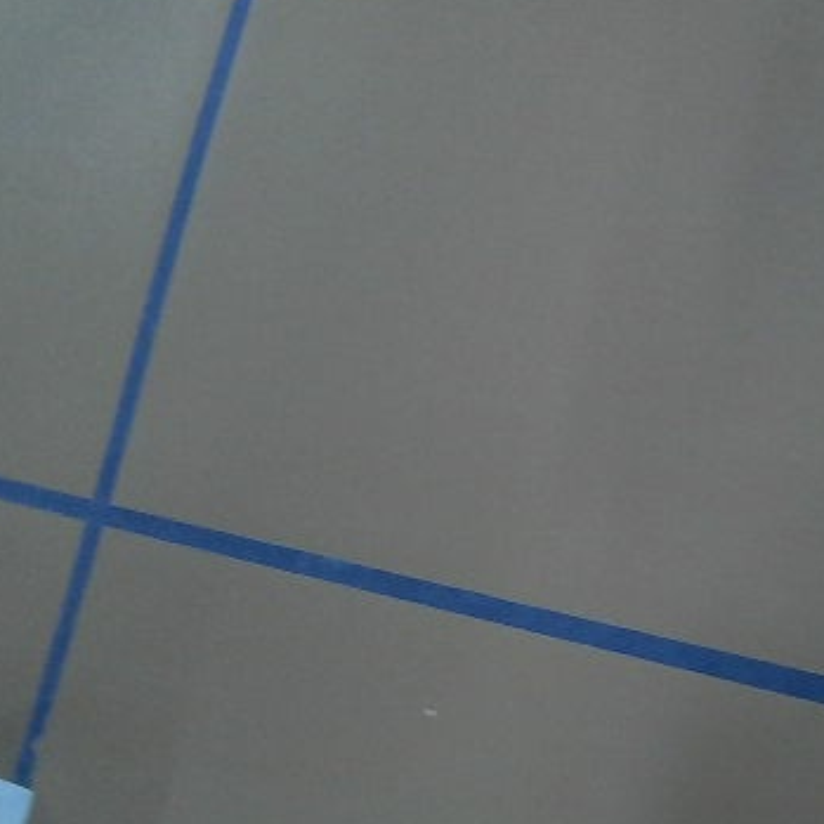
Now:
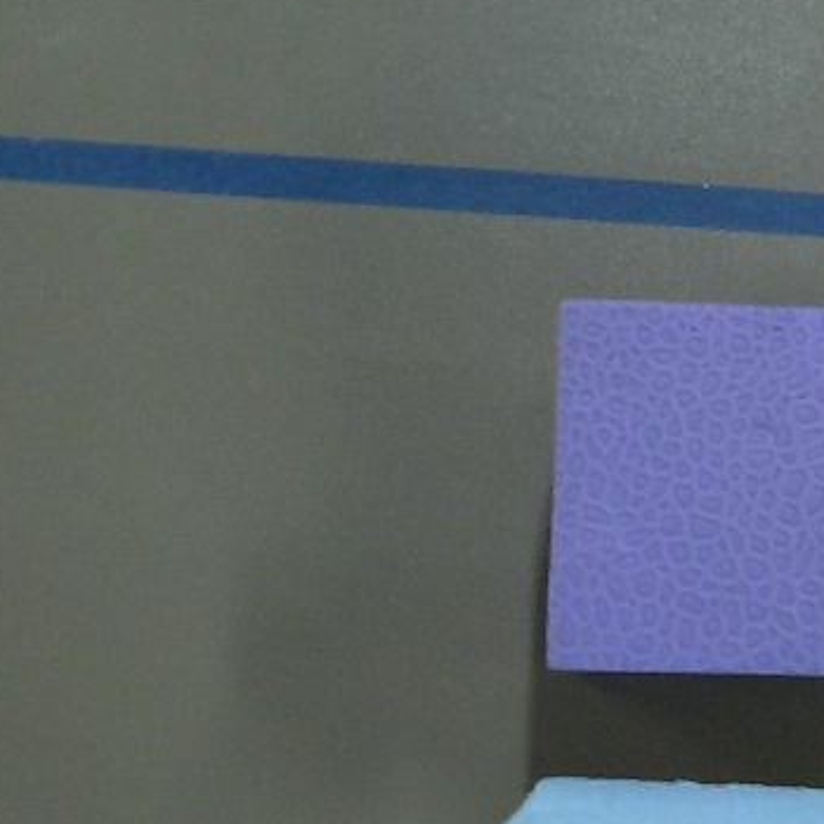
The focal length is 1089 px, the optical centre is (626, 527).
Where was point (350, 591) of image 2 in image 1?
out of view
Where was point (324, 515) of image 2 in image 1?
out of view
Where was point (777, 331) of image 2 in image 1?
out of view
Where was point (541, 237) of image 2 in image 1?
out of view
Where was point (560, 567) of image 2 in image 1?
out of view
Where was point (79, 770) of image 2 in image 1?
out of view
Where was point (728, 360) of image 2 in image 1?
out of view
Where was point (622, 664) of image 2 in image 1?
out of view
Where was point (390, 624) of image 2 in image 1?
out of view
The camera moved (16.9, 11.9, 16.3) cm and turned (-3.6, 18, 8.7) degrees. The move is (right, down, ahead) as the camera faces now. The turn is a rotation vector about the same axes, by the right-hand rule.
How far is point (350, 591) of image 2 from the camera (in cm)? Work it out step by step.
Same point in image 1: out of view, so can't triangulate
Depth ≈ 23.3 cm
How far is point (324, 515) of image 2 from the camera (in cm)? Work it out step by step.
Same point in image 1: out of view, so can't triangulate
Depth ≈ 23.5 cm
